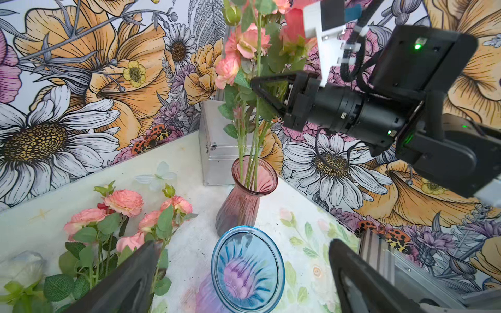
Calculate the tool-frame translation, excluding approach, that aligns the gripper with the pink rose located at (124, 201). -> Left by 0.270 meters, down by 0.183 meters.
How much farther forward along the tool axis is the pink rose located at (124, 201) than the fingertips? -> Roughly 0.242 meters.
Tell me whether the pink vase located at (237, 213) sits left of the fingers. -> Yes
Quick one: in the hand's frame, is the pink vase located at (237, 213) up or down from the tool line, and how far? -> Down by 0.219 meters.
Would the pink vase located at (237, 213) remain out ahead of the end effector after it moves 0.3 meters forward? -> No
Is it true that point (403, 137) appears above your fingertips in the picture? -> Yes.
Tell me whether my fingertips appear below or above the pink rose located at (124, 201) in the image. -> Below.
